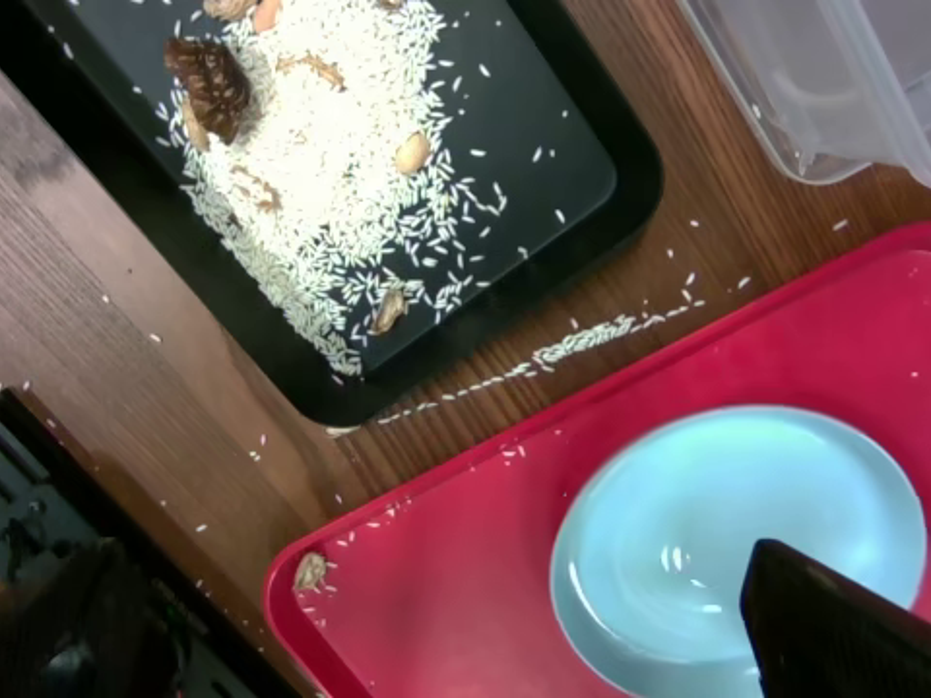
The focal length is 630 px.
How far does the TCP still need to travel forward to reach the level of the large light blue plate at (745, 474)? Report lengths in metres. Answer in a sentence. The along-axis distance from the fingertips to the large light blue plate at (745, 474) works out to 0.190 metres.
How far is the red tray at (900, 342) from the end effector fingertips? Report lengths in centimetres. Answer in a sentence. The distance separating the red tray at (900, 342) from the fingertips is 30.2 centimetres.
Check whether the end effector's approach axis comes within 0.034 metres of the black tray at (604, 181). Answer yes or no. no
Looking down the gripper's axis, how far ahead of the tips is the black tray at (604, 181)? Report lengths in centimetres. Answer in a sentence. The forward distance from the fingertips along the tool axis to the black tray at (604, 181) is 21.7 centimetres.
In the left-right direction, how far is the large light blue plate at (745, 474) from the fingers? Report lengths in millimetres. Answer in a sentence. For the fingers to line up with the large light blue plate at (745, 474), the hand should shift 156 millimetres right.
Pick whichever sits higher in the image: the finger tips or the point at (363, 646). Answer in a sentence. The finger tips are higher in the image.
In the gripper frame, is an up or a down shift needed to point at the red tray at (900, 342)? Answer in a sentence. In the gripper's own frame, pointing straight at the red tray at (900, 342) requires the gripper to move down.
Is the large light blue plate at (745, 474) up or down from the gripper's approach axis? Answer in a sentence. In the tool frame, pointing straight at the large light blue plate at (745, 474) requires the gripper to move down.
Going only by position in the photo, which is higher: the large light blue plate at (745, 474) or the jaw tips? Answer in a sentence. The large light blue plate at (745, 474) is higher in the photo.
